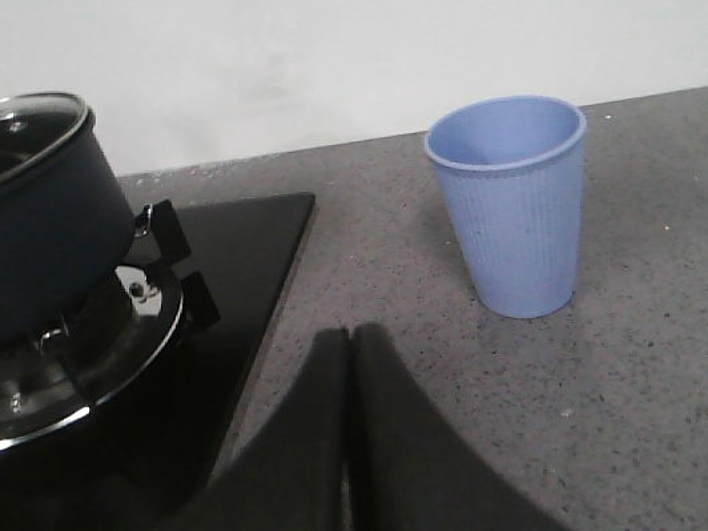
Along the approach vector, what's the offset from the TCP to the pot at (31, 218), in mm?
Close to 215 millimeters.
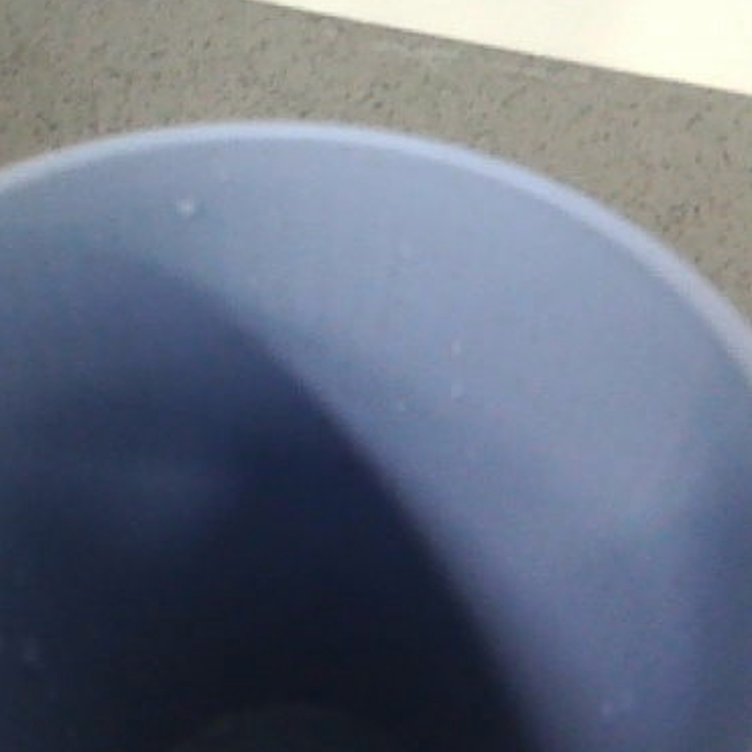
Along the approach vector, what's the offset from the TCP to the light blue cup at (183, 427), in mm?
Close to 8 millimeters.
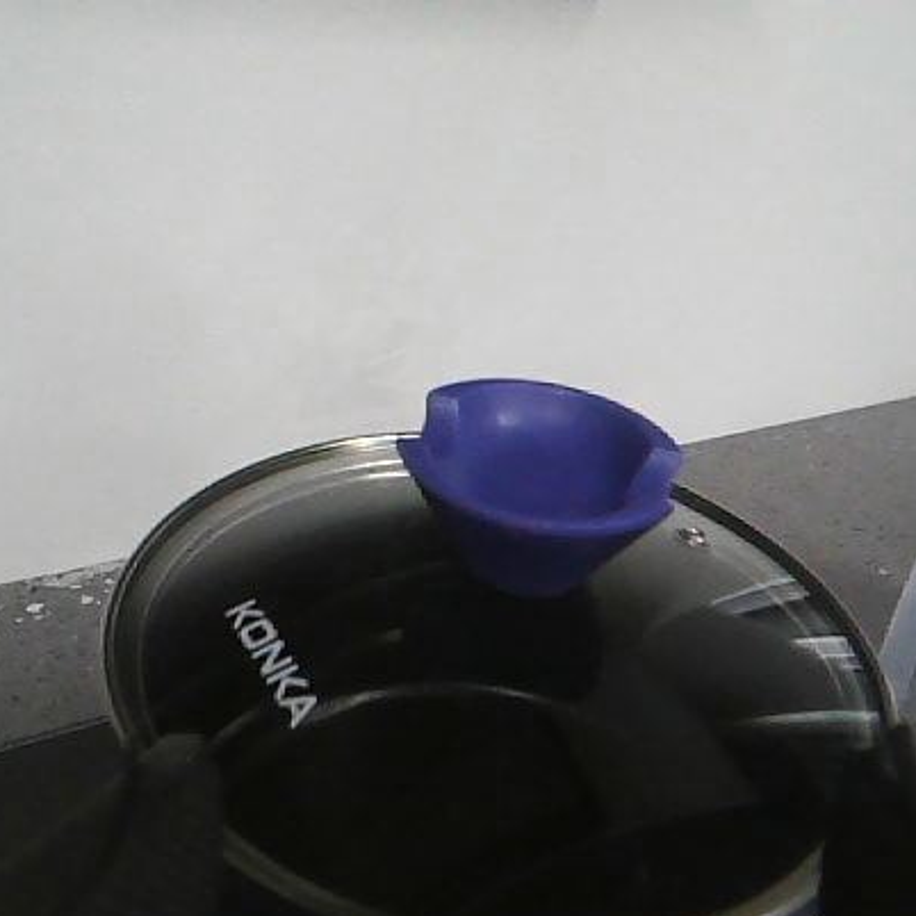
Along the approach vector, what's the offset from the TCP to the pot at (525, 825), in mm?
Close to 65 millimeters.
